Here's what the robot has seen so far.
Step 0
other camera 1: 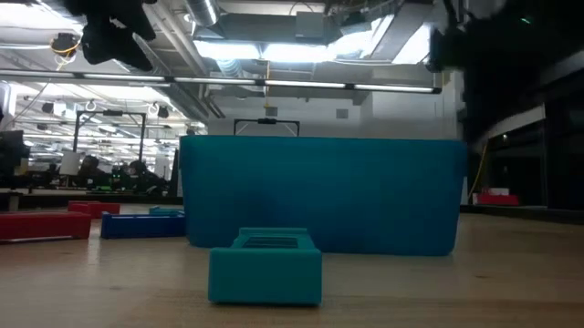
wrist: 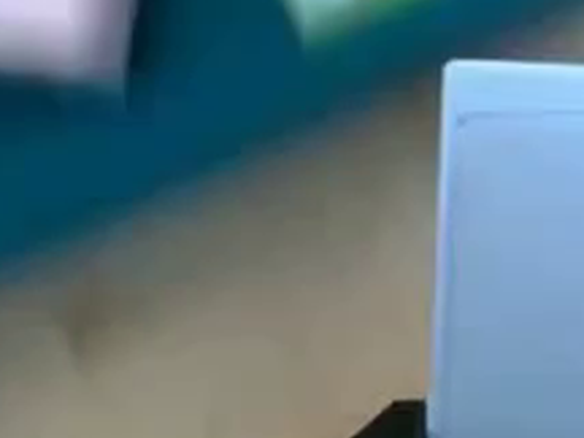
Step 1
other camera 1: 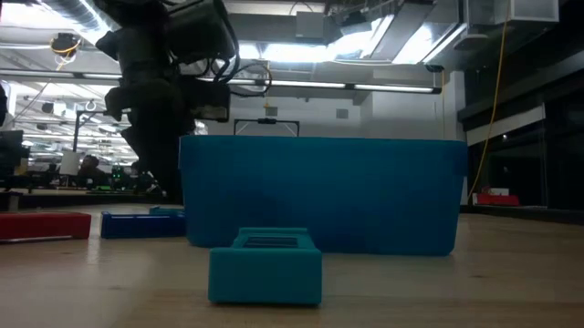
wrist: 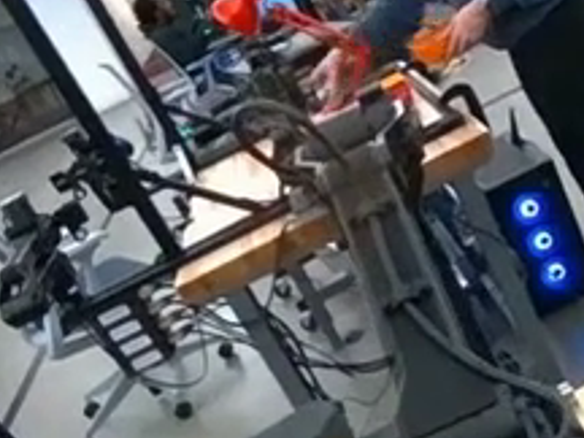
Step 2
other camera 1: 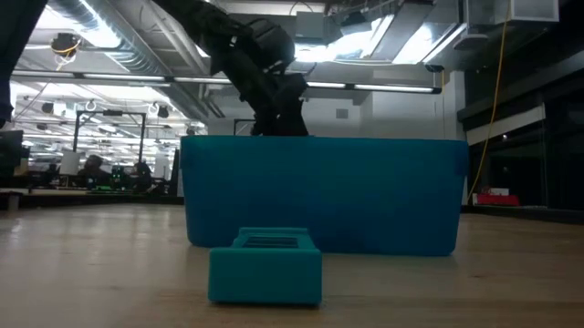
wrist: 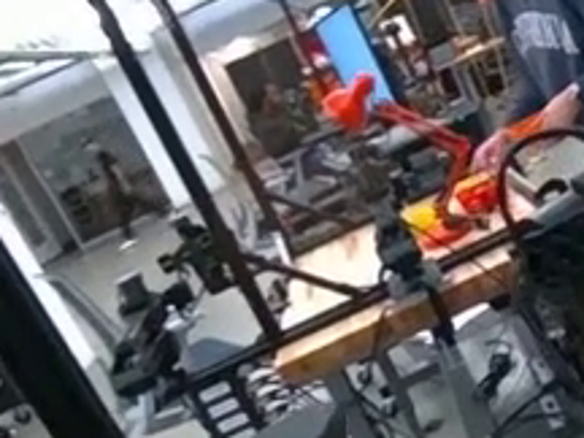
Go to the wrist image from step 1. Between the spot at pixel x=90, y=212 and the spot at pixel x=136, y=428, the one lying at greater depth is the spot at pixel x=136, y=428.
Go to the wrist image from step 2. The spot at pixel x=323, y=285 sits 2173 mm from the camera.
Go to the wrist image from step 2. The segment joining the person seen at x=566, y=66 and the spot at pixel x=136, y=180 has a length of 3629 mm.
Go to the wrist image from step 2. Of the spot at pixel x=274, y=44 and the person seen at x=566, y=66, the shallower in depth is the person seen at x=566, y=66.
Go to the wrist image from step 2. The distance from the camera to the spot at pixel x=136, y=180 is 5435 mm.
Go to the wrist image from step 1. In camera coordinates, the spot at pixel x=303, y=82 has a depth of 2385 mm.
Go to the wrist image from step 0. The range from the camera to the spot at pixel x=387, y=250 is 203 mm.
